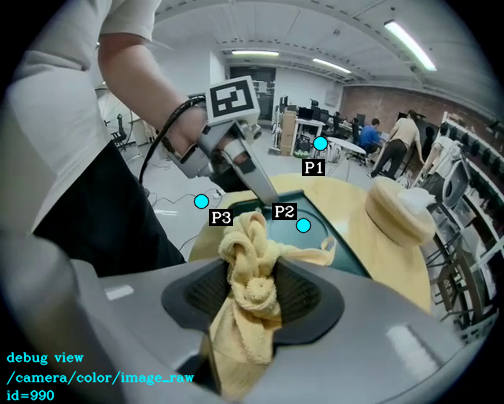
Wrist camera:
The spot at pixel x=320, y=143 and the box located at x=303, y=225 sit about 288.4 cm from each other.
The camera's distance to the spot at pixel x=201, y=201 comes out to 144.0 cm.
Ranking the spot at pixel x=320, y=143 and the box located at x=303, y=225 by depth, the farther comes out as the spot at pixel x=320, y=143.
